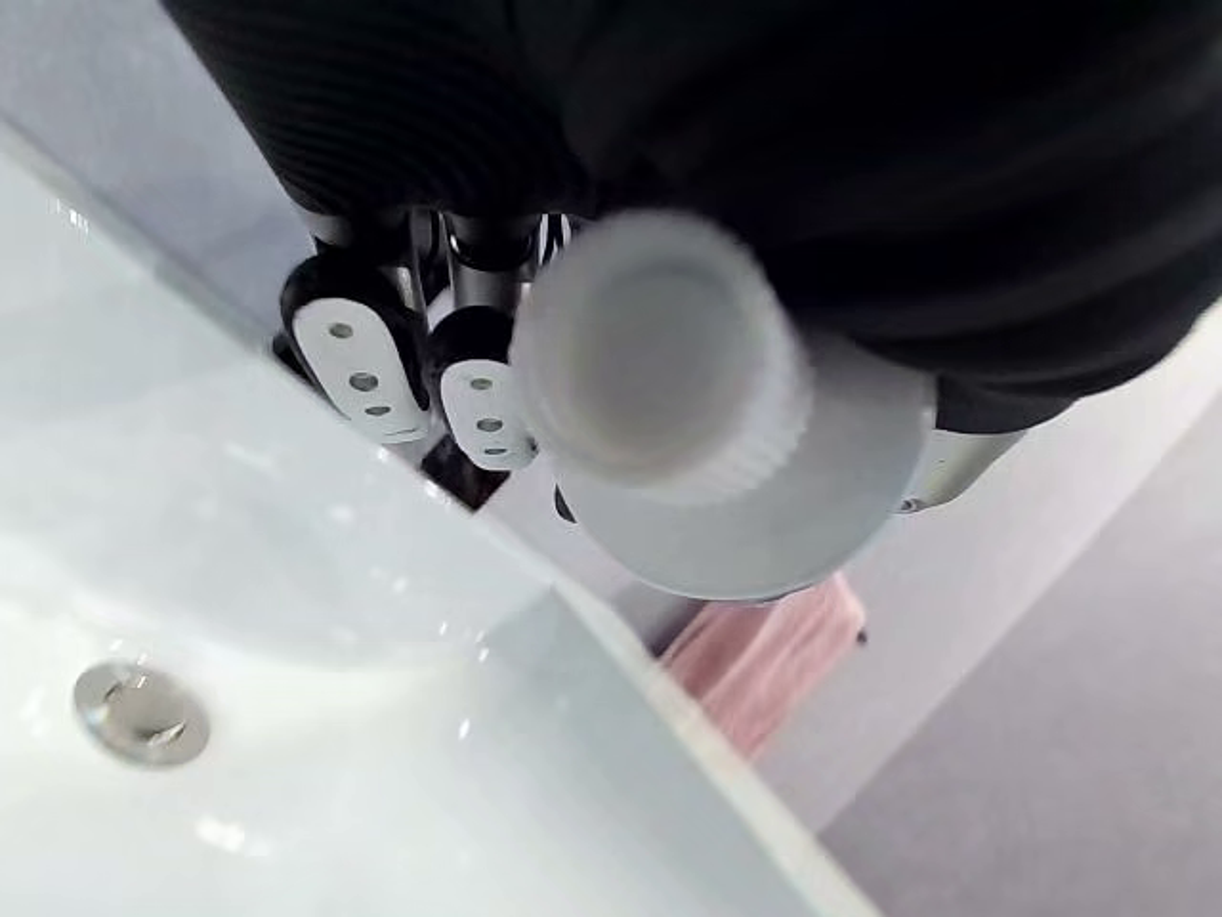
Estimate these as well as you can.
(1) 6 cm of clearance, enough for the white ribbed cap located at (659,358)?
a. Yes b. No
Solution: a
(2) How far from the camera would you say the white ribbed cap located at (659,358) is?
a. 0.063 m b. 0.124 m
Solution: a
